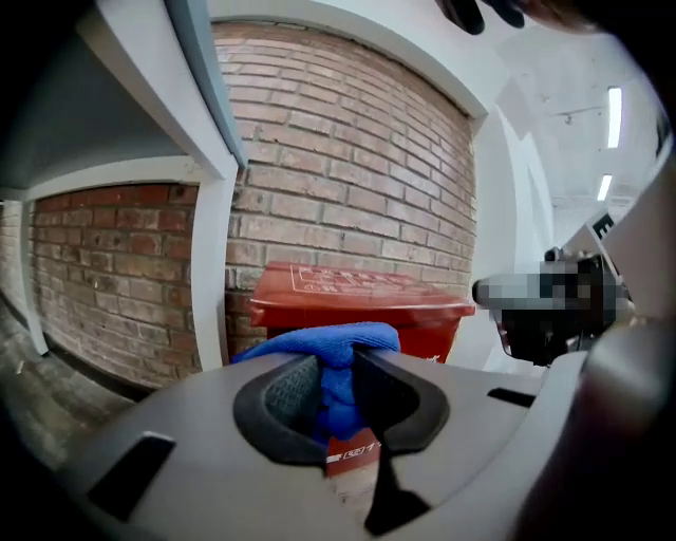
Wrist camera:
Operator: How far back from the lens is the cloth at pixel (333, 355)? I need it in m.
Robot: 0.093 metres
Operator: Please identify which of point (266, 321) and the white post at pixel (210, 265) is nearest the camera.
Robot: point (266, 321)
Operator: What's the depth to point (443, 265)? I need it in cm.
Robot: 55.0 centimetres
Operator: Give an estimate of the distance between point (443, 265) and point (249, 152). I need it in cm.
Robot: 70.7 centimetres
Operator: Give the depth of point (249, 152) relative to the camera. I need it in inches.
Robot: 11.4 inches
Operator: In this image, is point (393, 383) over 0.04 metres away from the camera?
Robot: yes
